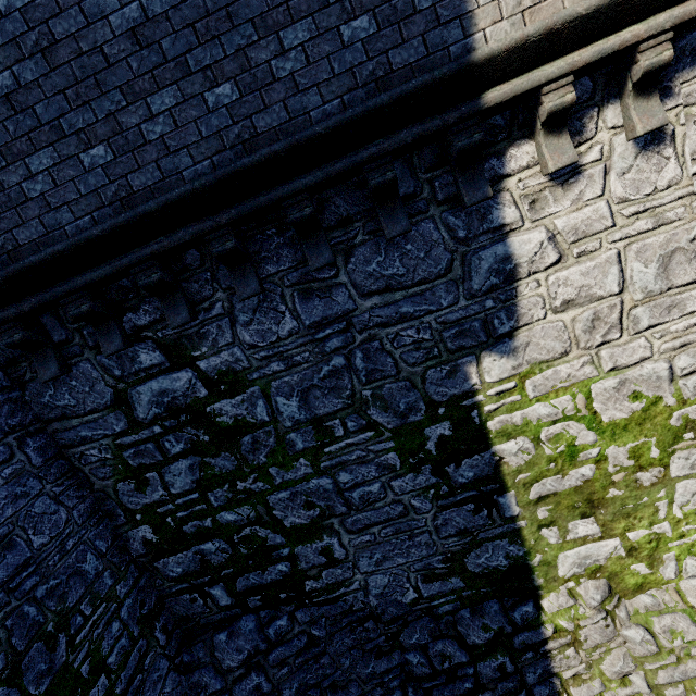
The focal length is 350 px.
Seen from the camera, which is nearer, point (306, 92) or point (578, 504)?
point (306, 92)

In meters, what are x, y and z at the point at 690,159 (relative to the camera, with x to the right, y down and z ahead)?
(4.05, -2.24, 4.12)

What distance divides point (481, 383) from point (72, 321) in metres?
5.67

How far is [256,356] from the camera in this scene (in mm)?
4809

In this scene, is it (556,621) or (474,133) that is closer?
(474,133)

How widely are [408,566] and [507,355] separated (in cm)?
380

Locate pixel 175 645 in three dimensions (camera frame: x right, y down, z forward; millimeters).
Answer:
(-2898, 5001, 5852)

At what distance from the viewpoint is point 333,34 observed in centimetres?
343

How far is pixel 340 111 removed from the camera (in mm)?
3598

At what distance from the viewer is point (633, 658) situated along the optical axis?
5.74m

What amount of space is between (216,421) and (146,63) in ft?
13.9

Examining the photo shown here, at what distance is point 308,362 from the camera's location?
4824 mm

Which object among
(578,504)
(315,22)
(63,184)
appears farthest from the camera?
(578,504)

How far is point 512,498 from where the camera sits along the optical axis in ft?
17.6

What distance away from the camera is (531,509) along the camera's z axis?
5.40 metres

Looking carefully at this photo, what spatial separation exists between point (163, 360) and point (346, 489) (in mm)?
3276

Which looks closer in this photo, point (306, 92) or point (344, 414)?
point (306, 92)

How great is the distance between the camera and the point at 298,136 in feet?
11.8

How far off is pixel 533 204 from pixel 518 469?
146 inches

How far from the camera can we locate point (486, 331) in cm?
468

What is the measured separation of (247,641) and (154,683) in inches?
54.0

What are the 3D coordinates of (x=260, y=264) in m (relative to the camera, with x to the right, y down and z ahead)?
(-1.13, -1.07, 4.49)

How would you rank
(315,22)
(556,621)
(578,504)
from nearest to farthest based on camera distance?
1. (315,22)
2. (578,504)
3. (556,621)
